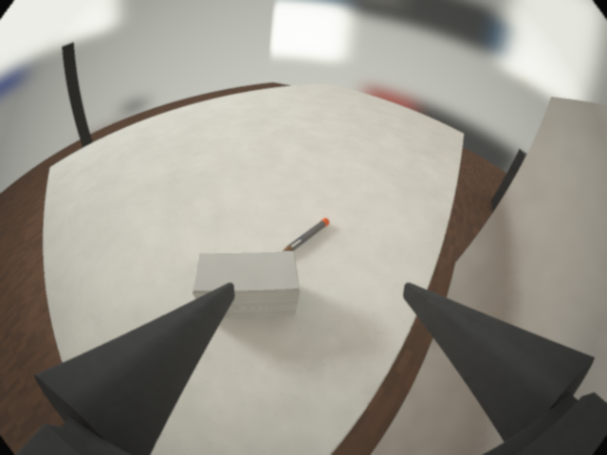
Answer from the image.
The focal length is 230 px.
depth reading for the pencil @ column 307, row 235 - 10 inches
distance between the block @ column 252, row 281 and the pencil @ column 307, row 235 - 4 inches
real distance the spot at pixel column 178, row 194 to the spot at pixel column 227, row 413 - 11 inches
